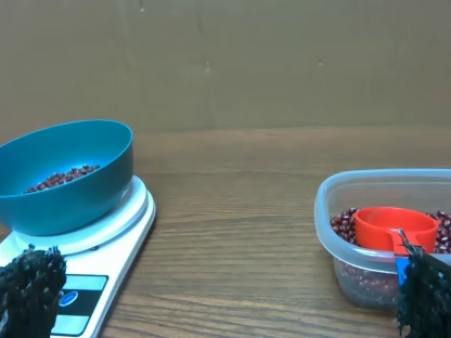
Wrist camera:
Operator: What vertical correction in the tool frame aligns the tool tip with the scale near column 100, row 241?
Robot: Down: 16.1 centimetres.
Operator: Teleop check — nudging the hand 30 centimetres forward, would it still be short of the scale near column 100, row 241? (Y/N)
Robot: N.
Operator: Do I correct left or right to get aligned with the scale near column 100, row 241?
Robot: left
